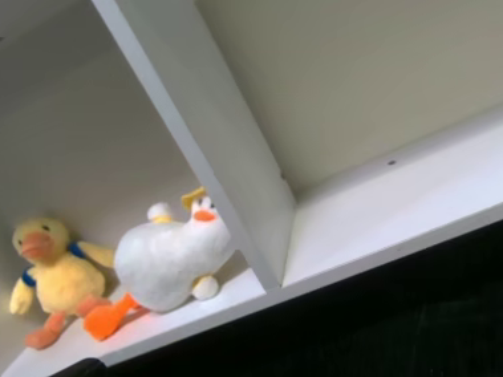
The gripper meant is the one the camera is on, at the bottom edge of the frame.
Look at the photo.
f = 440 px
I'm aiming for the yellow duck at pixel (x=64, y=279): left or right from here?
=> left
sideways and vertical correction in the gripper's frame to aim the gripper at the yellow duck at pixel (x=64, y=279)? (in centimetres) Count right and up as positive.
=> [-26.5, -17.4]
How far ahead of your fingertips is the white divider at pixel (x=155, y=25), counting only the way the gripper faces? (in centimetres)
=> 24.6
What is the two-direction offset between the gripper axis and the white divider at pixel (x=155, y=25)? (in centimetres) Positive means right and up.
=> [-11.3, 6.2]
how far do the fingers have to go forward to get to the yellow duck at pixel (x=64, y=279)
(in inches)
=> 11.5
